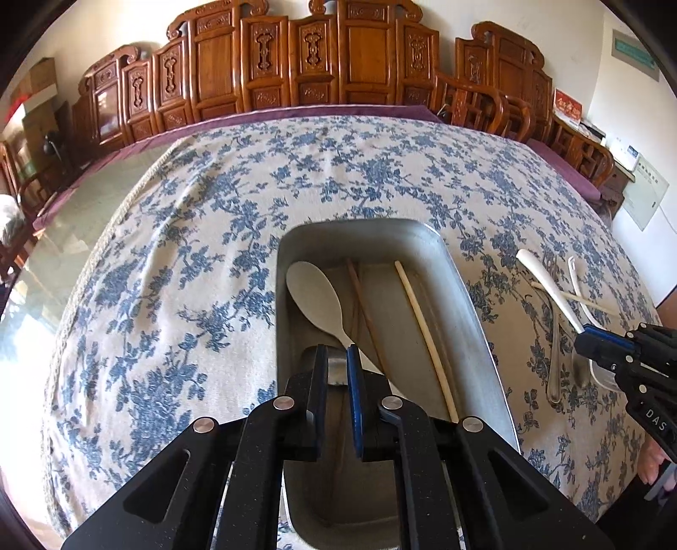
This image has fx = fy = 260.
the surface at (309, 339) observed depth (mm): 193
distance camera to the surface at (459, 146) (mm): 445
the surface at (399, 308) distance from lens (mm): 210
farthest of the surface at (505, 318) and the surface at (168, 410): surface at (505, 318)
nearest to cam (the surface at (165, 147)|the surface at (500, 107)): surface at (165, 147)
